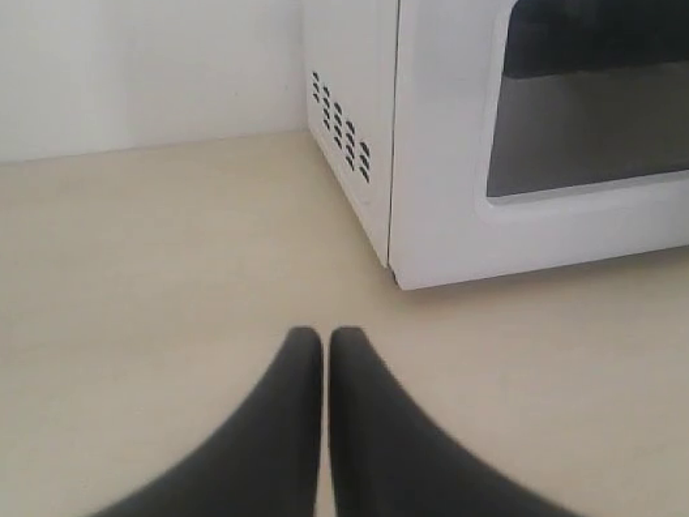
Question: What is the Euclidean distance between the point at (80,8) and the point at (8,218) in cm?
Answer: ~18.2 centimetres

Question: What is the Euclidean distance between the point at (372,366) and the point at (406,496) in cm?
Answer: ~3.7 centimetres

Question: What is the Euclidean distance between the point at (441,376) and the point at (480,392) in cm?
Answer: ~2.2 centimetres

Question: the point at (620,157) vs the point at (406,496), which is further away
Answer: The point at (620,157)

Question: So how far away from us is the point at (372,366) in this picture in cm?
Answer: ~10.0 centimetres

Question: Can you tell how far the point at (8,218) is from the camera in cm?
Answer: ~50.7 centimetres

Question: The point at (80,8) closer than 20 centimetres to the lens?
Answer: No

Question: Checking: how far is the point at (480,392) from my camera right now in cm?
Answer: ~34.1 centimetres

